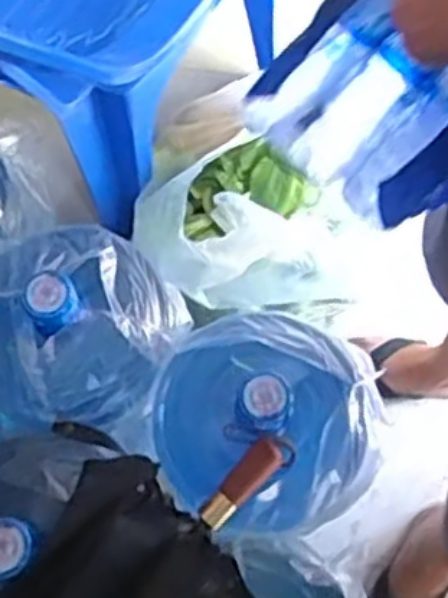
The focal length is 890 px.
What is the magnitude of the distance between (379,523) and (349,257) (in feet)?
1.302

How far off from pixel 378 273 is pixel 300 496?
16.30 inches

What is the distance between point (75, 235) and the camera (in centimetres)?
109.2

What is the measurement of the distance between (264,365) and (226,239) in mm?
181

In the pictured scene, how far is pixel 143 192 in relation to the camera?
128.1cm

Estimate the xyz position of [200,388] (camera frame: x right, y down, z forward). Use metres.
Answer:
(-0.027, 0.103, 1.057)

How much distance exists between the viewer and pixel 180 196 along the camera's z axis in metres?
1.182

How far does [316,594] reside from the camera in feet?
3.344

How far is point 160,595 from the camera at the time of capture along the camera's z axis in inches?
34.39

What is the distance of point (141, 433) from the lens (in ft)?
3.559

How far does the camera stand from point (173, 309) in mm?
1114

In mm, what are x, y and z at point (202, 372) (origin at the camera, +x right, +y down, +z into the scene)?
(-25, 84, 1051)

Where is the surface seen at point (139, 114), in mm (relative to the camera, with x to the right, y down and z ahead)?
(-115, -250, 1186)

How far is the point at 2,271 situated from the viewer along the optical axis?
1089mm

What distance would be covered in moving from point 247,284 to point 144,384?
9.03 inches

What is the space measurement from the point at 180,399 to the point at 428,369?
16.09 inches

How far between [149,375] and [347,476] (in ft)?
0.840

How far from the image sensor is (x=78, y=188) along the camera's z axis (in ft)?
4.699
